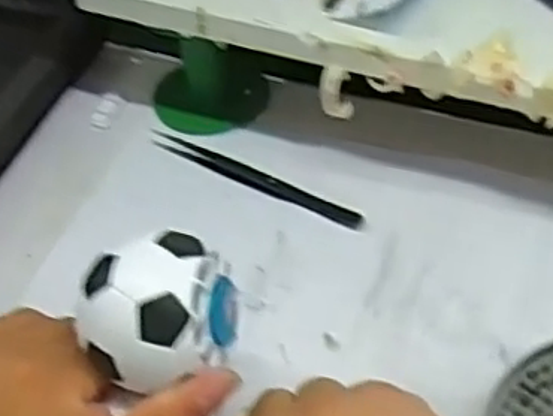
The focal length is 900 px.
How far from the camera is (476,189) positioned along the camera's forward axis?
1.561ft

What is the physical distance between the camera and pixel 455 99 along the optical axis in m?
0.43

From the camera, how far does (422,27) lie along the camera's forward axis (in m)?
0.43

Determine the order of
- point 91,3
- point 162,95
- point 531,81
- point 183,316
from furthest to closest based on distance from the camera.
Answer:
1. point 162,95
2. point 91,3
3. point 531,81
4. point 183,316

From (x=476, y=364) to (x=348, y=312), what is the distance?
0.224 ft

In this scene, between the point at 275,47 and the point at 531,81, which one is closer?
the point at 531,81

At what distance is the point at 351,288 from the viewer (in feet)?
1.46

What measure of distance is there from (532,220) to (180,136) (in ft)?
0.68

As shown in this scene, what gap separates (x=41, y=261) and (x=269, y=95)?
16.9 centimetres

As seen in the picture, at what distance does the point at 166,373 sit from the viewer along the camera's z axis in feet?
1.08

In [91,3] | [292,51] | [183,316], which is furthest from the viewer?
[91,3]

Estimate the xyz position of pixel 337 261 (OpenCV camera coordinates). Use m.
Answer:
(0.031, 0.027, 0.456)

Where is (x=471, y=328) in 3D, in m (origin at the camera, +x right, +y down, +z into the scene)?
(0.093, 0.057, 0.419)

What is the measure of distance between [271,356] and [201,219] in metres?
0.09

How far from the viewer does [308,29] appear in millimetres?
436

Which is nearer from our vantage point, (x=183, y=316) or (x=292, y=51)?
(x=183, y=316)

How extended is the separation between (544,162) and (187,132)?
0.670 feet

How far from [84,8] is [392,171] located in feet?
0.61

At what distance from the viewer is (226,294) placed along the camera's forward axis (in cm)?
35.0

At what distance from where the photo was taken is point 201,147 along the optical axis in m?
0.52

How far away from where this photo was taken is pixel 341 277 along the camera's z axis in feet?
1.47

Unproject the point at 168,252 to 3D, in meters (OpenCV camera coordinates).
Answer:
(-0.040, 0.017, 0.337)
